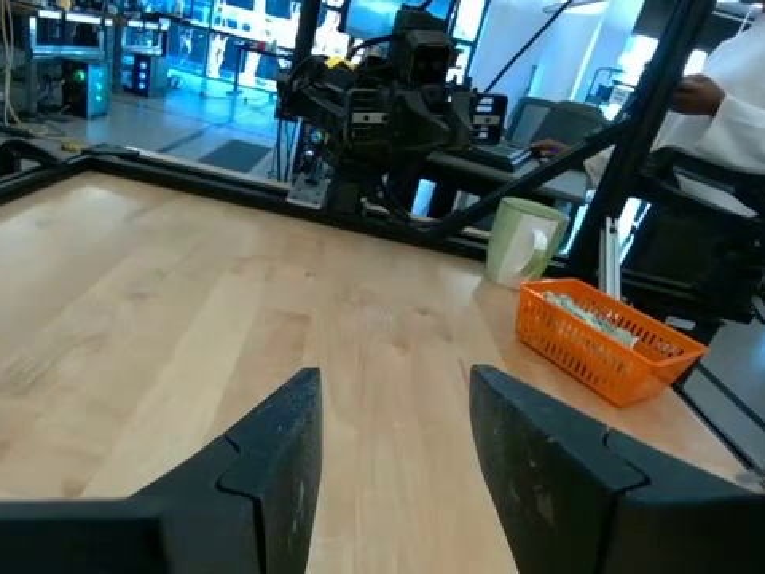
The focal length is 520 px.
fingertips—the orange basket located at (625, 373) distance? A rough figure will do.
approximately 41 cm

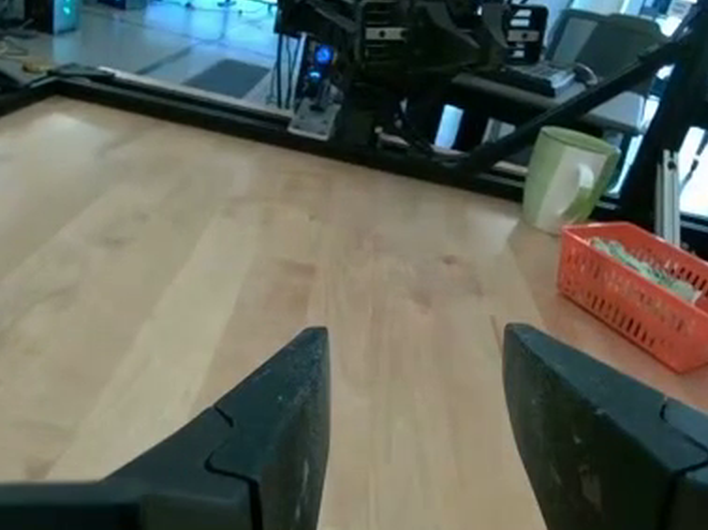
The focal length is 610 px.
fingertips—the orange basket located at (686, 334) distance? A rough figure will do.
approximately 41 cm

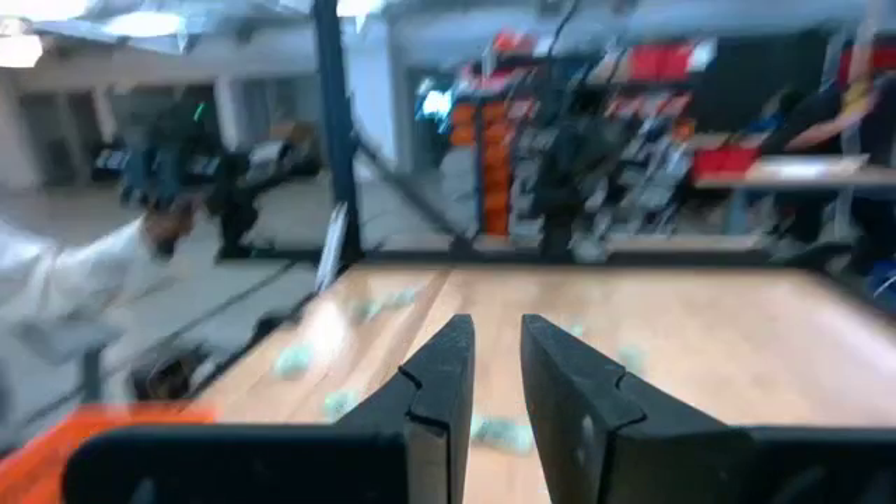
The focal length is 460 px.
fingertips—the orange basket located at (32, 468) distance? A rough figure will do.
approximately 35 cm

